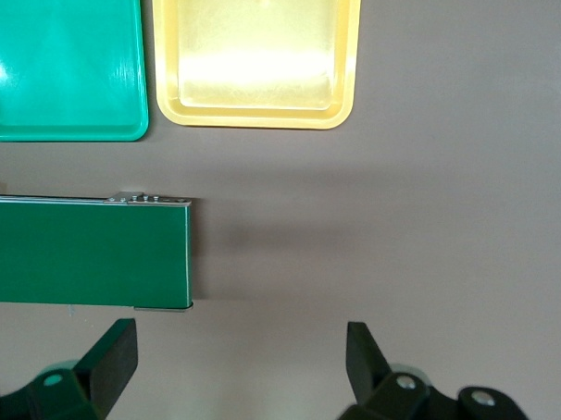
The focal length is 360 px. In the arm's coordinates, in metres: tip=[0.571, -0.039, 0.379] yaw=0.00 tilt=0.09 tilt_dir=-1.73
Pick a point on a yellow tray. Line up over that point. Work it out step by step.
Yellow tray: at (257, 50)
Going straight down, the gripper lands at: (262, 188)
Offset right in the image ≈ -0.003 m
Offset up in the image ≈ 0.193 m
Image right, in the arm's axes = (cos(yaw), sin(yaw)) = (cos(0.00), sin(0.00)) = (1.000, 0.000)
Image up, in the arm's axes = (-sin(yaw), cos(yaw)) = (0.000, 1.000)
Move = offset right × image right + offset up × image up = -0.003 × (1.000, 0.000) + 0.193 × (0.000, 1.000) = (-0.003, 0.193) m
New position = tip + move = (0.571, -0.039) + (-0.003, 0.193) = (0.568, 0.154) m
Length of the move = √((-0.003)² + 0.193²) = 0.193 m
Lined up before the move (within 0.02 m)? 0.193 ≥ 0.02, so no
